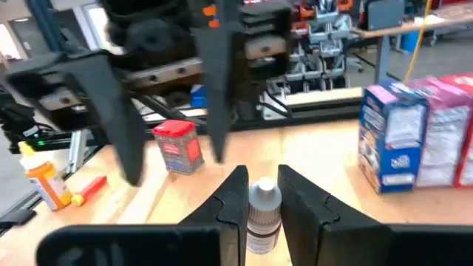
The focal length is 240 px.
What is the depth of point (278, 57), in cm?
19.1
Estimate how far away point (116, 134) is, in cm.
12.4
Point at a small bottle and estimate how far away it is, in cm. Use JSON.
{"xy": [41, 173], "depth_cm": 35.9}
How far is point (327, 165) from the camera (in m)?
0.372
